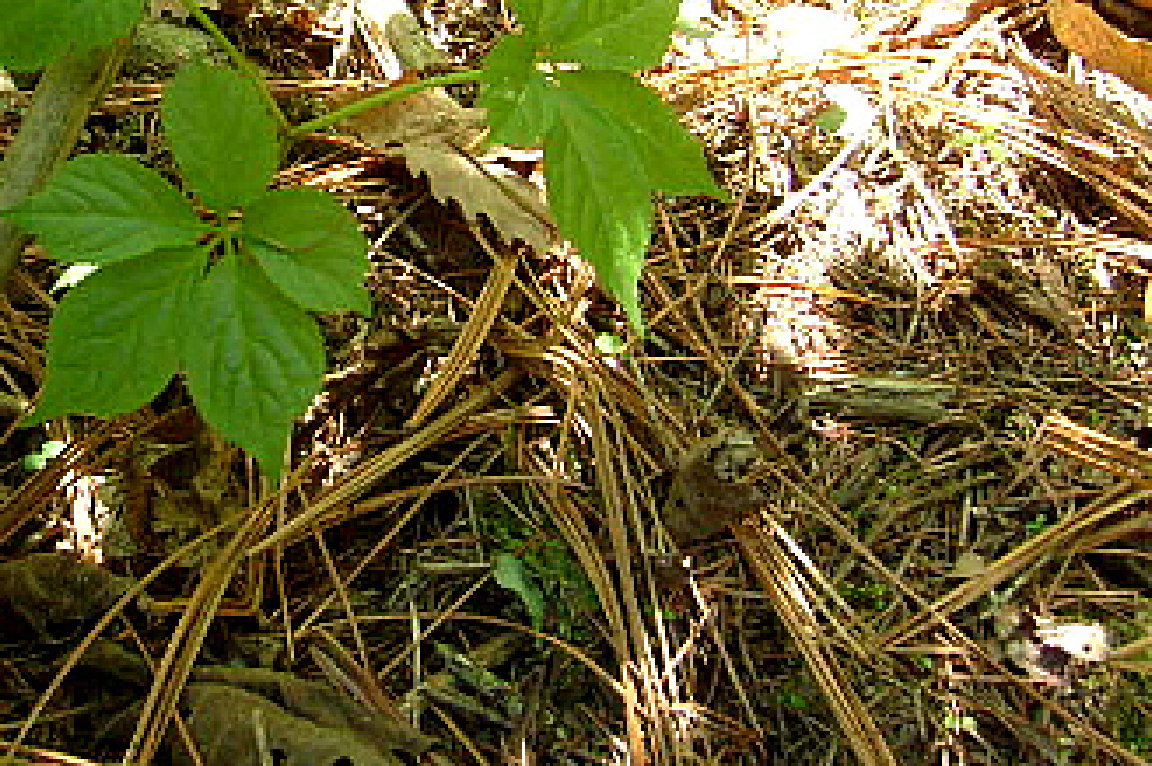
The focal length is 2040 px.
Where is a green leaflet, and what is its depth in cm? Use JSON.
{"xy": [250, 358], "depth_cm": 33.6}
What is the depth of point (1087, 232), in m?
0.42
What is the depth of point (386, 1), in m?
0.47
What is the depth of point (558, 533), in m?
0.39
